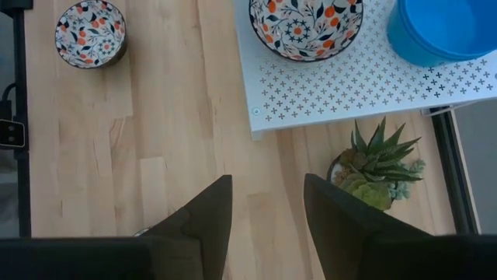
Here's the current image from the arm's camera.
How far in front of the tool tip does the blue bowl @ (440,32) sit along the gripper's axis, ignoring sideways offset in metres?
Answer: It's 0.233 m.
How far away is the small potted plant from the hand's fingertips in metres?
Answer: The gap is 0.283 m.
Seen from my wrist camera, is the blue bowl above or below my line, and how far in metres?
Answer: Nudge it 0.074 m up.
